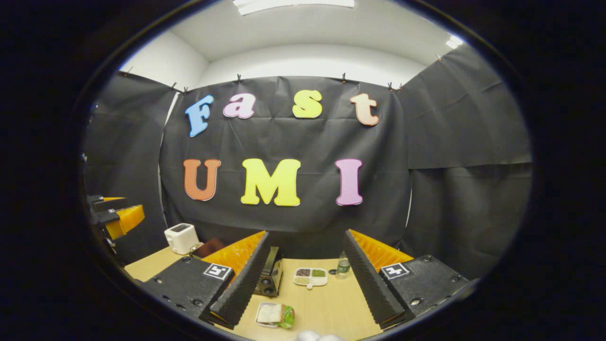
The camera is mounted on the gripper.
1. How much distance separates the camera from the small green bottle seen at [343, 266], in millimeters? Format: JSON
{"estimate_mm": 524}
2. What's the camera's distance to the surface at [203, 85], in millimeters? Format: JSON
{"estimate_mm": 986}
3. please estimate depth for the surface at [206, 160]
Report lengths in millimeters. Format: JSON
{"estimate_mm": 849}
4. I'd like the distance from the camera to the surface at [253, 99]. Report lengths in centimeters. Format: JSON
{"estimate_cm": 90.3}
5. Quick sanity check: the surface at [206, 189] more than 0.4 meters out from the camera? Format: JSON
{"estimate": true}
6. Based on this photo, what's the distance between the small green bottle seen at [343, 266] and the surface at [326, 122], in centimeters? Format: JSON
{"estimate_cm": 89.5}
